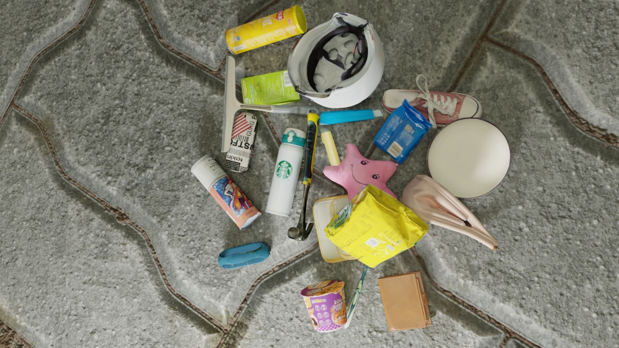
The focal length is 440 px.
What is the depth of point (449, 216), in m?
0.951
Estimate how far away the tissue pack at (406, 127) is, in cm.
106.4
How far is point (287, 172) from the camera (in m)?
1.109
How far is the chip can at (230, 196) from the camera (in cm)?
118.2
